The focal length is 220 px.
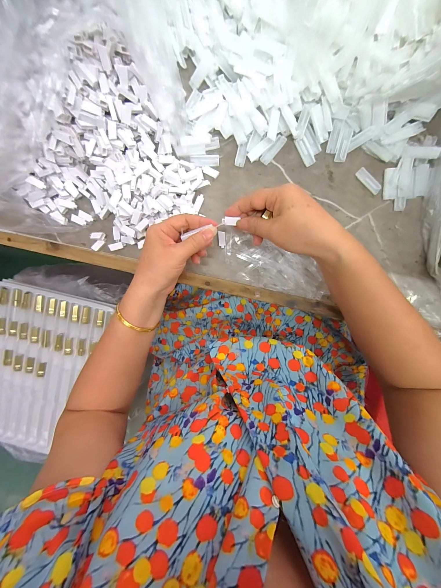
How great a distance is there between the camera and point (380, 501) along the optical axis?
0.566 feet

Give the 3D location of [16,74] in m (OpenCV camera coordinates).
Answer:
(-0.240, -0.259, 0.260)

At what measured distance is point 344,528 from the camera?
0.139m

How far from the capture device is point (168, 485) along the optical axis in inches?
6.41

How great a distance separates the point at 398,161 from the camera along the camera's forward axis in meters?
0.307

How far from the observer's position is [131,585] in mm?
125

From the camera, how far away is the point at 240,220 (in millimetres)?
275

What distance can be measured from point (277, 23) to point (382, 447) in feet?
1.571

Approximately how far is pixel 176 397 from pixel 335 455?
0.191 m

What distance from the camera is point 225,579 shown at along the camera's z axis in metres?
0.126

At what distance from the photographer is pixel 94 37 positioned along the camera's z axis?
0.872 feet

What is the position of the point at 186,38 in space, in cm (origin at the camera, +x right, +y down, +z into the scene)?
(-4.4, -33.3, 28.7)

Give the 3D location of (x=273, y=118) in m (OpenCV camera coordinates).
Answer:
(0.072, -0.236, 0.298)

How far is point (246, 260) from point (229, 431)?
22.2cm

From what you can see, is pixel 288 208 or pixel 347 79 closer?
pixel 288 208

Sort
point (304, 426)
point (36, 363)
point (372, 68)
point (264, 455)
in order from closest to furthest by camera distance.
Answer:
point (264, 455)
point (304, 426)
point (372, 68)
point (36, 363)

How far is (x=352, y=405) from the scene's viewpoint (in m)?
0.222

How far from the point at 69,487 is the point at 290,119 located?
18.23 inches

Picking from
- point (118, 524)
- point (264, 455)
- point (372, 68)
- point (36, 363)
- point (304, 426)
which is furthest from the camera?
point (36, 363)

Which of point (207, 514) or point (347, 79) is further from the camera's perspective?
point (347, 79)

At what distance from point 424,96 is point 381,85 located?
61 mm

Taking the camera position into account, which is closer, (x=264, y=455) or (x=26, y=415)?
(x=264, y=455)

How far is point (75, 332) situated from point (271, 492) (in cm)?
53.7
